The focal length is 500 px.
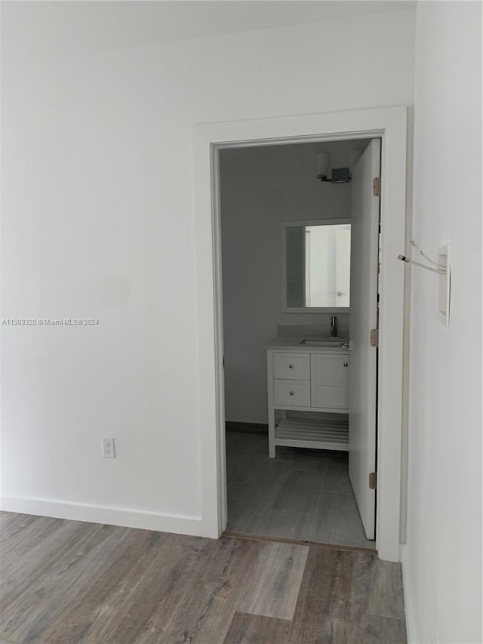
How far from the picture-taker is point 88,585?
2.27 metres

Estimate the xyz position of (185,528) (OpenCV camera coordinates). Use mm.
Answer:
(-301, 1107, 2678)

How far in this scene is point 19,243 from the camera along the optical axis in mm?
2787

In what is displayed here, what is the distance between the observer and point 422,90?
188 centimetres

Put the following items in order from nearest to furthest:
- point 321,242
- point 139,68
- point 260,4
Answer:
1. point 260,4
2. point 139,68
3. point 321,242

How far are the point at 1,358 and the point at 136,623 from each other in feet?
5.54

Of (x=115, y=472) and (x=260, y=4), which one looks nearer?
(x=260, y=4)

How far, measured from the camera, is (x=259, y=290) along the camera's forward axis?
13.9ft

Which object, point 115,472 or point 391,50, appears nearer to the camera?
point 391,50

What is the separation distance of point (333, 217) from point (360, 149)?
543 mm

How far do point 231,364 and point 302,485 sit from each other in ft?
4.68

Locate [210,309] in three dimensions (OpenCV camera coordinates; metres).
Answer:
(-0.16, -0.06, 2.50)

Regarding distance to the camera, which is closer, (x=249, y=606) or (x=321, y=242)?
(x=249, y=606)

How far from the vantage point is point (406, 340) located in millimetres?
2281

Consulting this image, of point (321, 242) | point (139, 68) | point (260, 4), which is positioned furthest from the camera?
point (321, 242)

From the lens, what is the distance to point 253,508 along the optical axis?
2955 mm

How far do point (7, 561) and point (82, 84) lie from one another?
95.8 inches

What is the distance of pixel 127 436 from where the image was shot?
274 cm

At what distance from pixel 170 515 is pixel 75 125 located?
2.13 meters

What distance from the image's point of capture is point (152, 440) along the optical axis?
106 inches

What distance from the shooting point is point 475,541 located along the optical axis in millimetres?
813

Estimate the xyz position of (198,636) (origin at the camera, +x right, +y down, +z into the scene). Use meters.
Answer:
(-0.17, 1.22, 1.94)

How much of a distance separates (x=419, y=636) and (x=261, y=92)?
2.25 m
